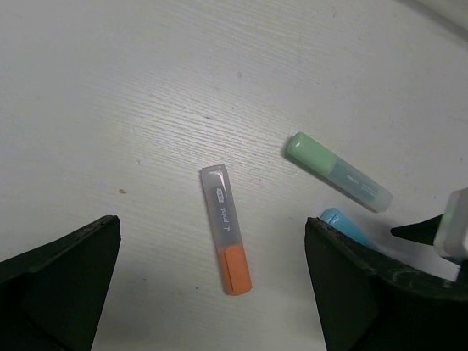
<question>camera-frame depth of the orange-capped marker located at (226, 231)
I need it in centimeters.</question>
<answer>29.6</answer>
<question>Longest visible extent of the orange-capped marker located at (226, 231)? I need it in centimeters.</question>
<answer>11.6</answer>
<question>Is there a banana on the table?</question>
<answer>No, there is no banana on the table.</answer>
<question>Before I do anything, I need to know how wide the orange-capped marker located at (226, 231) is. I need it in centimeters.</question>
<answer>2.5</answer>
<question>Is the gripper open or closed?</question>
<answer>The gripper is open.</answer>
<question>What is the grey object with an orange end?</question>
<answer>An orange-capped marker</answer>
